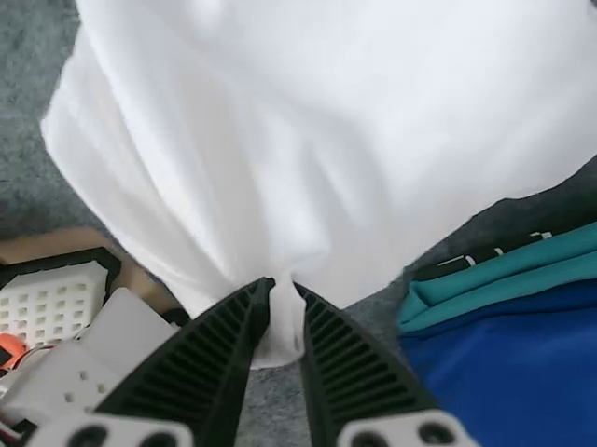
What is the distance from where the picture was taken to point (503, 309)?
0.678 ft

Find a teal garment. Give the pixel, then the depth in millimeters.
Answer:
[494,280], 208 millimeters

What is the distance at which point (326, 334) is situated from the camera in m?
0.107

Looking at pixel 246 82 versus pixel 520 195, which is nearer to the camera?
pixel 246 82

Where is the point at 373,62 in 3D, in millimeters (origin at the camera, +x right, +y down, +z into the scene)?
(27, -67, 174)

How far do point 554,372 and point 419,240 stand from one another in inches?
3.54

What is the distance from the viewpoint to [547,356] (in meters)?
0.201

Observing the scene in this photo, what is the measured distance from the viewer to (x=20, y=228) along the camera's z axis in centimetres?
22.2

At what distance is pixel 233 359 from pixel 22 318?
0.185 metres

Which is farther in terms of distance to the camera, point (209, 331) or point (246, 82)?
point (246, 82)

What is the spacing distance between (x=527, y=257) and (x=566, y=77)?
0.272 feet

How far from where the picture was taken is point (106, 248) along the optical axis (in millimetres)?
227

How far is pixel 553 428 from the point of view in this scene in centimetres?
21.3

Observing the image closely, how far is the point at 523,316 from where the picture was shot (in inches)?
7.96

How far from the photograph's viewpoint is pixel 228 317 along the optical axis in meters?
0.114

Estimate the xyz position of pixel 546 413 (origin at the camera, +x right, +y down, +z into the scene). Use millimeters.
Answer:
(119, 95, 211)

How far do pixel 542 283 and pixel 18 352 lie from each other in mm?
269

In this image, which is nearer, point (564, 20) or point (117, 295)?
point (564, 20)
